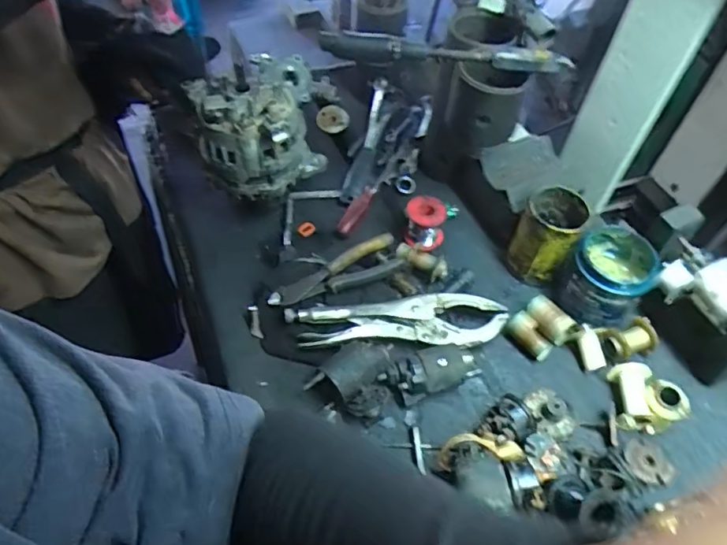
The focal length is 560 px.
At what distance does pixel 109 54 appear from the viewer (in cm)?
76.3

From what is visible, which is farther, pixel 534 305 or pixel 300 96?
pixel 300 96

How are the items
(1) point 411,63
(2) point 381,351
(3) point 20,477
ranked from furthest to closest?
1. (1) point 411,63
2. (2) point 381,351
3. (3) point 20,477

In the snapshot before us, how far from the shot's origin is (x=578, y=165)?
0.97 metres

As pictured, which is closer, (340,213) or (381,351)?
(381,351)

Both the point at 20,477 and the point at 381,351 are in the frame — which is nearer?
the point at 20,477

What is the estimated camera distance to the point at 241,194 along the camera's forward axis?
0.76 m

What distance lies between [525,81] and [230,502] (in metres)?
0.57

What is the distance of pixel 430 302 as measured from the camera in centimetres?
68.8

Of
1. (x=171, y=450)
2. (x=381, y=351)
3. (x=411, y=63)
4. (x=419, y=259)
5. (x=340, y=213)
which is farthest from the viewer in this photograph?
(x=411, y=63)

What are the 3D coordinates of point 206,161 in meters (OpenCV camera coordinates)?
(-0.209, -0.148, 0.746)

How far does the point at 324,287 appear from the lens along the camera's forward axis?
27.38 inches

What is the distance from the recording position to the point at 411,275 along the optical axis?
0.74 m

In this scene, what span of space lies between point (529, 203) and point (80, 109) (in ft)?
1.94

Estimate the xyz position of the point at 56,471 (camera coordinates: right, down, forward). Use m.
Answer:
(-0.112, 0.073, 0.204)

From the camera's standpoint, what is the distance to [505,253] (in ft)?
2.50

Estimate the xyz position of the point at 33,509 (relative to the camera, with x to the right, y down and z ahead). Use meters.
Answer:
(-0.115, 0.083, 0.196)

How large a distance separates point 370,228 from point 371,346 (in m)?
0.21

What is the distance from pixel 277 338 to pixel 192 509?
1.451 feet

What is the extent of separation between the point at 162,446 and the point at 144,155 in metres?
0.82

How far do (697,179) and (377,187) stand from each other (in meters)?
0.75

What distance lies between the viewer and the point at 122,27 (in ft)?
2.46

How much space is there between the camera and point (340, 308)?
683 mm
